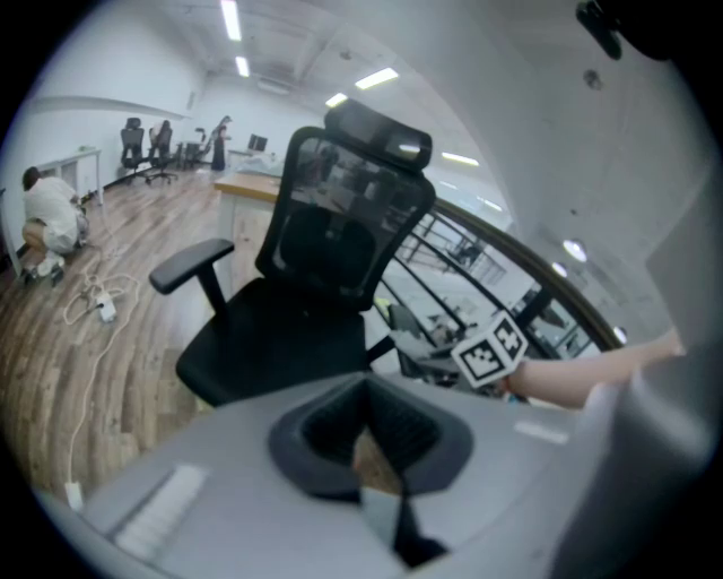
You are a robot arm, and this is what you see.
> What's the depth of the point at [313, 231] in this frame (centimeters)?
about 53.2 centimeters
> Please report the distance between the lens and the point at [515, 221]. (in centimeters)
about 329.3 centimeters
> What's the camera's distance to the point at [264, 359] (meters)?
about 0.384 meters
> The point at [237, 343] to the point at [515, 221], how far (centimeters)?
about 549.1 centimeters
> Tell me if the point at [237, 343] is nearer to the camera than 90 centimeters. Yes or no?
yes
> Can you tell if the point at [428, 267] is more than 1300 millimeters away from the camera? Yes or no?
yes
